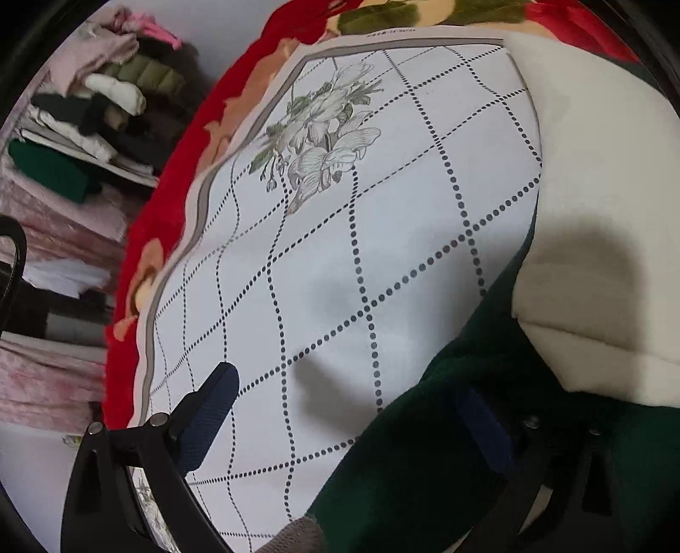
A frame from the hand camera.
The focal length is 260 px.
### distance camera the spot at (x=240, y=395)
Roughly 0.145 m from the viewpoint.

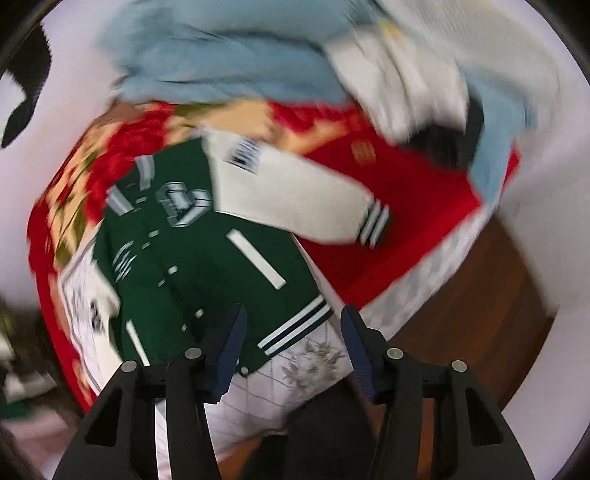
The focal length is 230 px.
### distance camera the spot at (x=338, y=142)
Roughly 0.482 m from the viewpoint.

